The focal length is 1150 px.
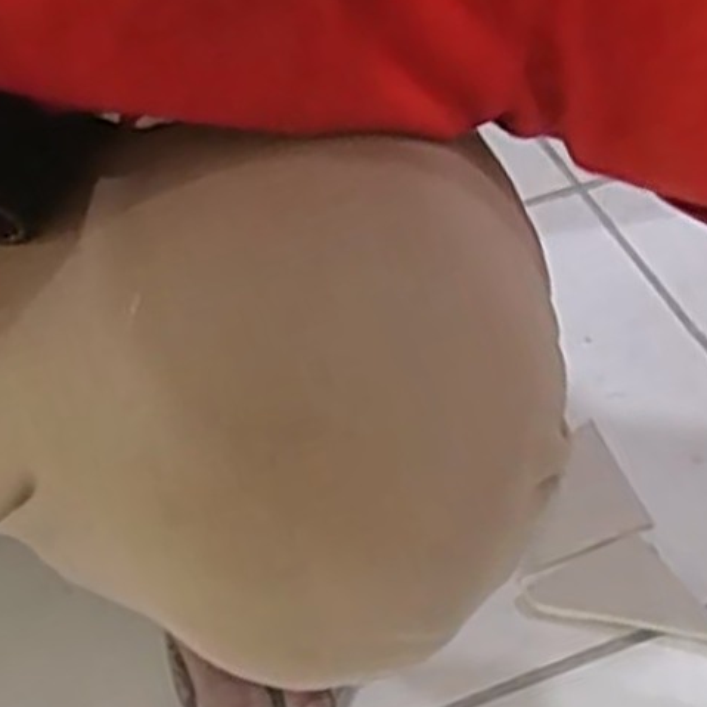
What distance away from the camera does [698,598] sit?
59.5 centimetres

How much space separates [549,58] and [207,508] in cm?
13.0

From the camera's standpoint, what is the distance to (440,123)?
27.0 cm

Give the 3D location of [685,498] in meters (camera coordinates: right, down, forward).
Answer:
(0.178, 0.077, 0.636)

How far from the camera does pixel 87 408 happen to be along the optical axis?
231 millimetres

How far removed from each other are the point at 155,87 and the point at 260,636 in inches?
4.71

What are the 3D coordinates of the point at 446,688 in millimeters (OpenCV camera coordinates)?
(45, 164, 580)

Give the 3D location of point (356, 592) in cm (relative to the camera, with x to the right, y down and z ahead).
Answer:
(0.0, 5.0, 24.7)

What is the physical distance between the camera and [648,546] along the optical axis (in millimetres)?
604

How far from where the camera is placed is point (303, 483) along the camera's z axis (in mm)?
228

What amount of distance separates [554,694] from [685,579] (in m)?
0.095

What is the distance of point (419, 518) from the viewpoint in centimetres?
24.1

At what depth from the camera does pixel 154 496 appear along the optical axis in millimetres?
226

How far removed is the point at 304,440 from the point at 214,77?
0.075 m

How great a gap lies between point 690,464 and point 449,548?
1.422 ft

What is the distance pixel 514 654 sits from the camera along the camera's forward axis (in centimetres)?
58.8

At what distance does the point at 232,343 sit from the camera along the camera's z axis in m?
0.222

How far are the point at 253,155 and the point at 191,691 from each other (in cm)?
37.1

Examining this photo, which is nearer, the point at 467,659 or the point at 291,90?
the point at 291,90
